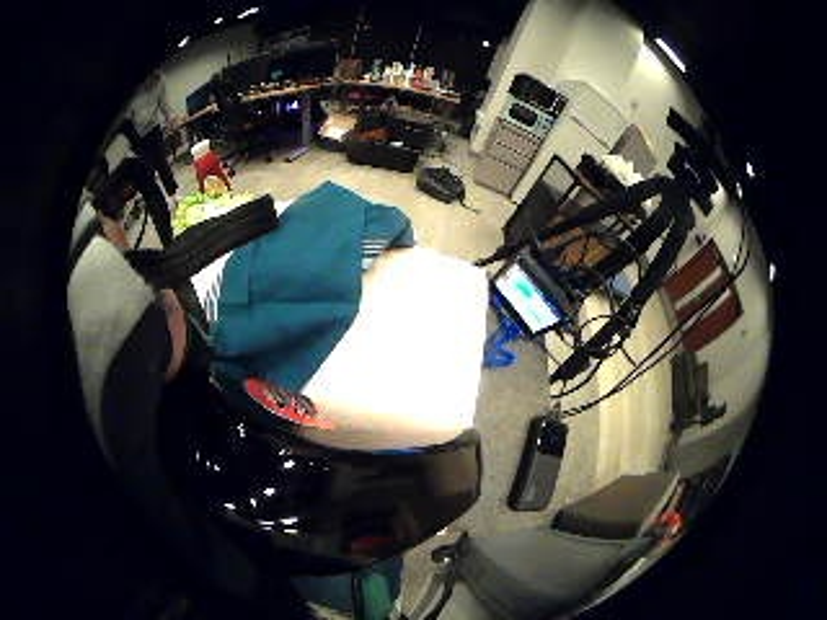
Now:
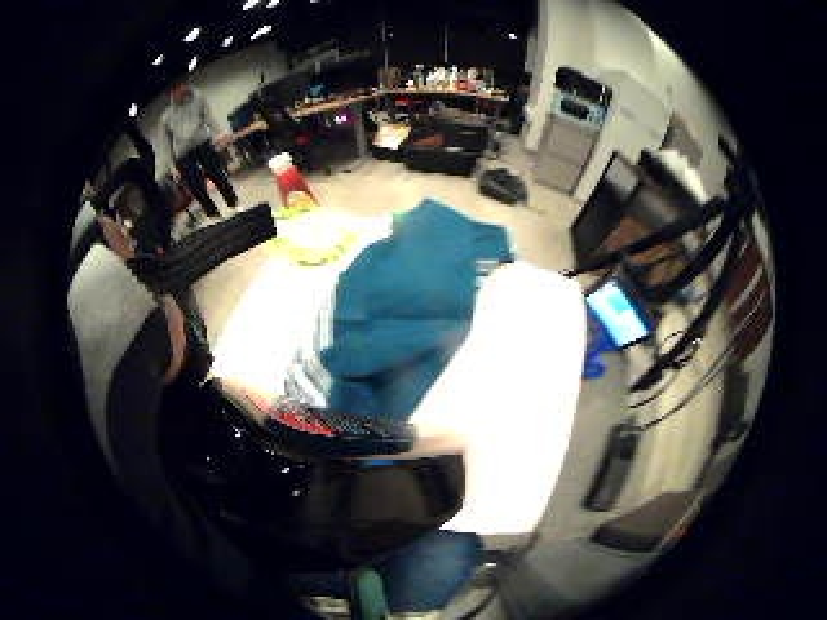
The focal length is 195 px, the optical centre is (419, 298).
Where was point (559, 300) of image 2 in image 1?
[456, 285]
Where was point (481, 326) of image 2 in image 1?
[371, 311]
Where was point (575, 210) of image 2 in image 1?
[509, 210]
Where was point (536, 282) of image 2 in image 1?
[435, 267]
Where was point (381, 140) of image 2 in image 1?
[325, 130]
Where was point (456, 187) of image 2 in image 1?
[393, 182]
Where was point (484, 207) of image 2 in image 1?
[420, 204]
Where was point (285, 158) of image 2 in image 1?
[204, 143]
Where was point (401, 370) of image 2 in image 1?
[282, 354]
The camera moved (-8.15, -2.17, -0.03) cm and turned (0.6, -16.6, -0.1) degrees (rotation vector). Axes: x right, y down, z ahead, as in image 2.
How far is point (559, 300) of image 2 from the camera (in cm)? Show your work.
Match in image 1: (456, 285)
Lens distortion: too large to triangulate
Estimated depth ≈ 30.2 cm
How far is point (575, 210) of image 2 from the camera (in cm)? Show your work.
Match in image 1: (509, 210)
Lens distortion: too large to triangulate
Estimated depth ≈ 132.7 cm
